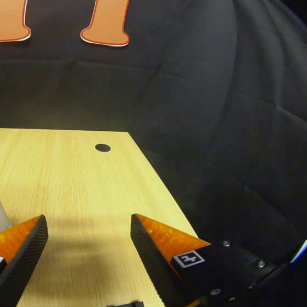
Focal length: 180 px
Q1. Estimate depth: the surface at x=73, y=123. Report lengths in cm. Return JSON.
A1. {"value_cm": 62.4}

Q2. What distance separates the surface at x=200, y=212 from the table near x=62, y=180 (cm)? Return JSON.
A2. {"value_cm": 70.6}

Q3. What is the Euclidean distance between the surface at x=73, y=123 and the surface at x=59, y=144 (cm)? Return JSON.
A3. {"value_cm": 13.4}

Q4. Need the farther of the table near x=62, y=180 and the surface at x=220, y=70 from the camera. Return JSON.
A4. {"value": "surface at x=220, y=70"}

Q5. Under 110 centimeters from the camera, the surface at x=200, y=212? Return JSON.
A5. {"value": true}

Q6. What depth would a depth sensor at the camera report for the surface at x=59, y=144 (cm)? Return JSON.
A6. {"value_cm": 53.6}

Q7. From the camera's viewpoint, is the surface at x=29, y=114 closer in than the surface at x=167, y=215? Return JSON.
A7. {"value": false}

